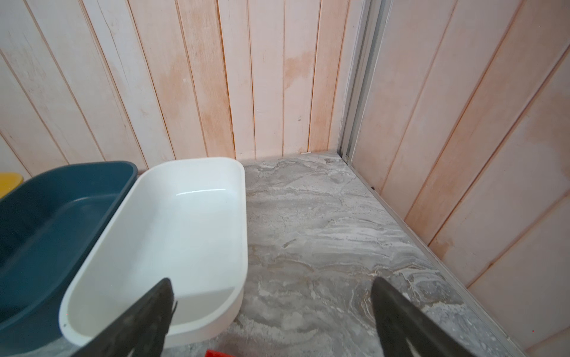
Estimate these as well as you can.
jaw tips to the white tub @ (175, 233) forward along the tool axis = 18 cm
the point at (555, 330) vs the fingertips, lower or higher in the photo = Lower
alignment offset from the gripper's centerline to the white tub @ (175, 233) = Left 15 cm, down 12 cm
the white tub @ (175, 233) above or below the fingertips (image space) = Above
